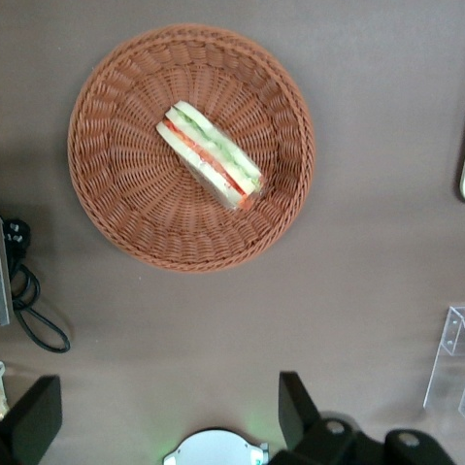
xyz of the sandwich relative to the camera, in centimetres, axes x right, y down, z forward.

(-1.3, -9.0, 41.3)

